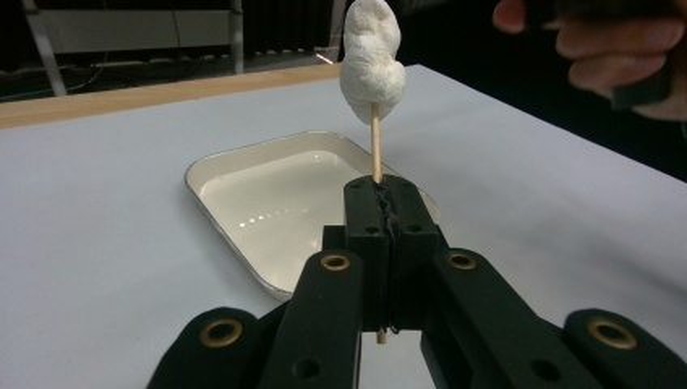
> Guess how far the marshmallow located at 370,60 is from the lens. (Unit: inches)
The marshmallow located at 370,60 sits about 5.4 inches away.
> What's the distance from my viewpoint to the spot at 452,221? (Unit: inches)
I'd estimate 11.4 inches.
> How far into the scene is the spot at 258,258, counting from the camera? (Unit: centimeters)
The spot at 258,258 sits about 22.2 centimeters away.
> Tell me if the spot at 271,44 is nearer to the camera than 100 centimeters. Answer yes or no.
no
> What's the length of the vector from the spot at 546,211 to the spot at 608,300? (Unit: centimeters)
About 9.6 centimeters apart.
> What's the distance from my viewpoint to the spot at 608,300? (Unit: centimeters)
It's about 24.8 centimeters away.
